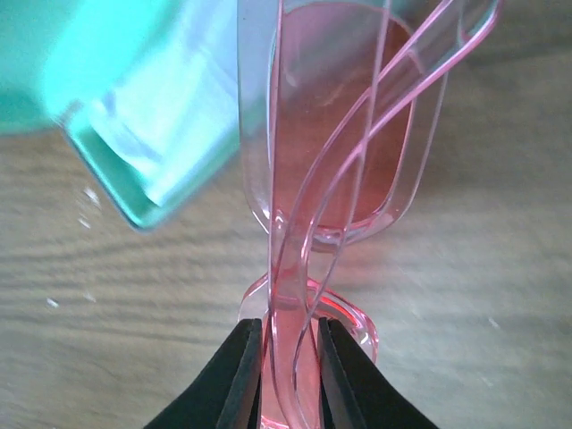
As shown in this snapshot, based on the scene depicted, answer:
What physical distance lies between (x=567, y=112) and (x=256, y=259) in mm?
132

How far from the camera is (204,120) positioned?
0.522 feet

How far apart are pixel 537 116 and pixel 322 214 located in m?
0.09

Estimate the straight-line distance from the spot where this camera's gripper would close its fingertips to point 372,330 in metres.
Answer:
0.07

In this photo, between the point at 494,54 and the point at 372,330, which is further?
the point at 372,330

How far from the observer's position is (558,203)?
0.406ft

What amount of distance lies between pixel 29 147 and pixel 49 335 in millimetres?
124

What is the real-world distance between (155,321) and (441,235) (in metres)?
0.16

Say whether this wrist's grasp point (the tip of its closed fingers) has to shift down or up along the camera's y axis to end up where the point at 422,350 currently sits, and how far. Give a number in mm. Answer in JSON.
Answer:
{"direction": "down", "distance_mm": 26}

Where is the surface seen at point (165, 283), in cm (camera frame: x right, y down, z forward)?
(-6.4, 3.8, 18.9)

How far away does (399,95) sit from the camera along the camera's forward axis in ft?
0.44

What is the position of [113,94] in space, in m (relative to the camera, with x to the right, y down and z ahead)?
(-0.083, -0.058, 0.168)

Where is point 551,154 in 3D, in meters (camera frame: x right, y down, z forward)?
(0.094, -0.021, 0.121)

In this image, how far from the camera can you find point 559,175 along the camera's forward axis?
0.12 m

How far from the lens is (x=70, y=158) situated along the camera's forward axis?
7.45 inches

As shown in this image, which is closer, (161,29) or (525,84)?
(525,84)

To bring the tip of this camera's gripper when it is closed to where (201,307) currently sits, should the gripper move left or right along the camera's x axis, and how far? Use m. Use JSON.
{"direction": "left", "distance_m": 0.046}

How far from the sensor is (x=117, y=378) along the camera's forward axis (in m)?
0.22

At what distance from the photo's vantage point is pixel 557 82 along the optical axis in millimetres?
116

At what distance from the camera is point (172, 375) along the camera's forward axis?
204 millimetres

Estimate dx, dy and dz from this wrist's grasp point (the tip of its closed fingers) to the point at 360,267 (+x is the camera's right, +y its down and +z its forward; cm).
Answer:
(3.2, -1.1, 5.7)

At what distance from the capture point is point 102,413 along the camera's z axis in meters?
0.23

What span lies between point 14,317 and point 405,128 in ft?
0.90

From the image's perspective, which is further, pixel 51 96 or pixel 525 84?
pixel 51 96

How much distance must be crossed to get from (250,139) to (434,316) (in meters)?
0.11
